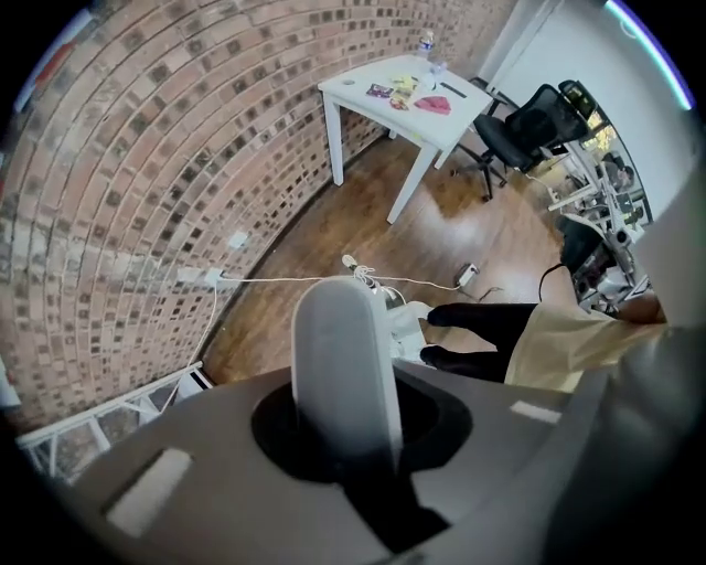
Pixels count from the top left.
Tell me the distance from the viewpoint to the surface at <356, 141>.
A. 151.0 cm B. 69.6 cm C. 102.5 cm
C. 102.5 cm
Estimate the true distance between the surface at <348, 168> and the surface at <382, 259>.
A. 112.5 cm B. 79.2 cm
B. 79.2 cm
Guess how far the surface at <382, 259> is from the lens.
A. 202.5 cm B. 607.8 cm C. 350.8 cm D. 116.9 cm
D. 116.9 cm
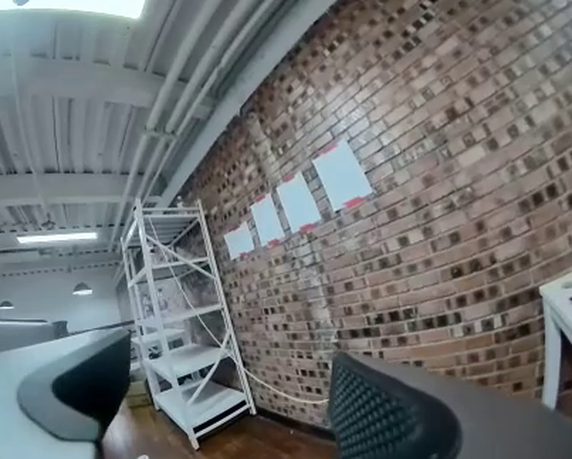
Tell me the distance from the viewpoint to the surface at <87, 130>.
A. 219.1 cm B. 64.5 cm C. 96.9 cm D. 145.7 cm
D. 145.7 cm
Estimate the true distance between the surface at <87, 130> and the surface at <162, 222>.
A. 132.8 cm B. 440.2 cm C. 801.4 cm D. 241.8 cm
A. 132.8 cm
Guess how far the surface at <162, 222> is from the lens.
A. 170.7 cm B. 85.7 cm
A. 170.7 cm
